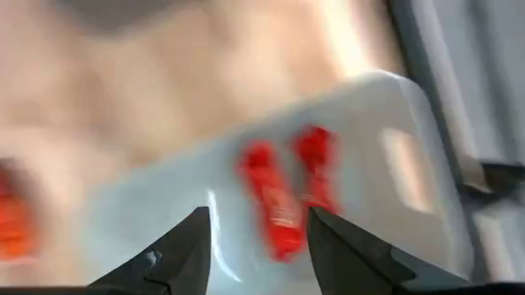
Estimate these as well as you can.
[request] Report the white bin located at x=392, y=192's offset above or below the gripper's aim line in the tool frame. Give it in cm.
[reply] It's 3.7 centimetres down.
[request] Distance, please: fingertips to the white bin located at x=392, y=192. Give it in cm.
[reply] 15.0 centimetres in a straight line.
